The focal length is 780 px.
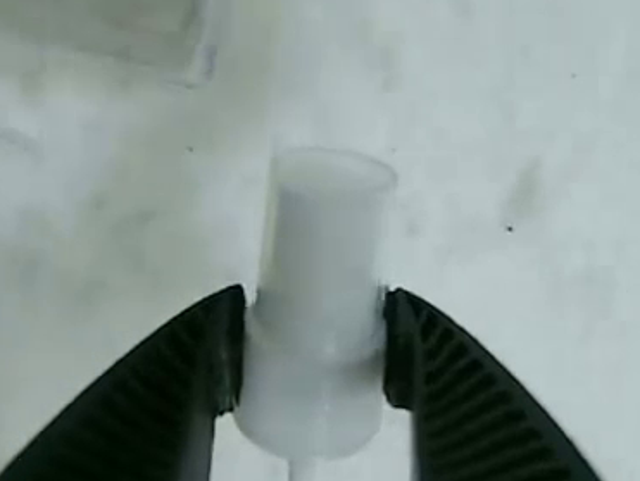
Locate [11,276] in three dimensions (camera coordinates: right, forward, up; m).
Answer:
(-0.072, 0.184, -0.008)

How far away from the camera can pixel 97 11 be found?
158 mm

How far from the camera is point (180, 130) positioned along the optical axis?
0.168m

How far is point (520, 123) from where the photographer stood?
0.162 meters

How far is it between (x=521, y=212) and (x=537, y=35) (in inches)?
1.53

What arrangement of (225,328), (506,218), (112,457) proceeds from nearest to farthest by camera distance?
(112,457), (225,328), (506,218)

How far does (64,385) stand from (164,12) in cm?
9.6

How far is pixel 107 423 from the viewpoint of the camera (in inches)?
4.03

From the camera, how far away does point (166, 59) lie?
0.530ft

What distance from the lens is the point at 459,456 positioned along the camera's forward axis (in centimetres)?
9.8

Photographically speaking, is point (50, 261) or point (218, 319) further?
point (50, 261)

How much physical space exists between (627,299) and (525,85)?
5.7cm

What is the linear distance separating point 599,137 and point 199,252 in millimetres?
91

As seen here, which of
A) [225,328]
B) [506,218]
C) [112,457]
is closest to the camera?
[112,457]

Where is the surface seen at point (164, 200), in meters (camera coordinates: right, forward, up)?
(-0.035, 0.175, 0.009)

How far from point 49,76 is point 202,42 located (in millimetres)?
34

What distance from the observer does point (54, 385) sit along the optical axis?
195mm

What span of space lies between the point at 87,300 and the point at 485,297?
9.4 cm

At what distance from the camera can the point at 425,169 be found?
0.167 m

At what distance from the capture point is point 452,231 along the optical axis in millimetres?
172

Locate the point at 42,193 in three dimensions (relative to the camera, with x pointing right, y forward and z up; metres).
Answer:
(-0.062, 0.176, 0.010)

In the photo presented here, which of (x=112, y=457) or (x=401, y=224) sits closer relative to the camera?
(x=112, y=457)
